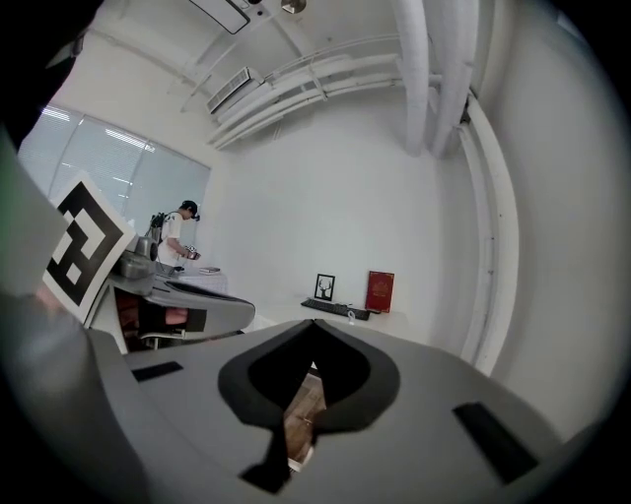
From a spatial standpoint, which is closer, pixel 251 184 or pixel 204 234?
pixel 251 184

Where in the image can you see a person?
(175,235)

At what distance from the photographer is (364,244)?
3.558 feet

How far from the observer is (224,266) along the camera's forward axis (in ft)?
6.025

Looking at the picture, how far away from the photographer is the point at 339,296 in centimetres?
112.2

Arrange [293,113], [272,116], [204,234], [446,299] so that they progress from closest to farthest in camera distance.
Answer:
[446,299] → [272,116] → [293,113] → [204,234]

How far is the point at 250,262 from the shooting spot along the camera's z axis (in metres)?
1.593

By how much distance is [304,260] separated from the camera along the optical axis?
1294mm

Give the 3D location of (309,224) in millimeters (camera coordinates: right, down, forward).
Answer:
(-72, -209, 1311)

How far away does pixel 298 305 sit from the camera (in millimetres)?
940

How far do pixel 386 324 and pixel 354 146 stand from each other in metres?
1.445

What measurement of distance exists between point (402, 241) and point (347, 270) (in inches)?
17.90

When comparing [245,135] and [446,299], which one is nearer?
[446,299]

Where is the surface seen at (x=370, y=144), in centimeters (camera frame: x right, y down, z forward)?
(47.4, -93.4, 113.5)

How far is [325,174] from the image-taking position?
1.296 metres

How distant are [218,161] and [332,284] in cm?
262.8

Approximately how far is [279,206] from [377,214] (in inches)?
38.00

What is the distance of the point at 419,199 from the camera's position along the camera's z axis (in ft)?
3.066
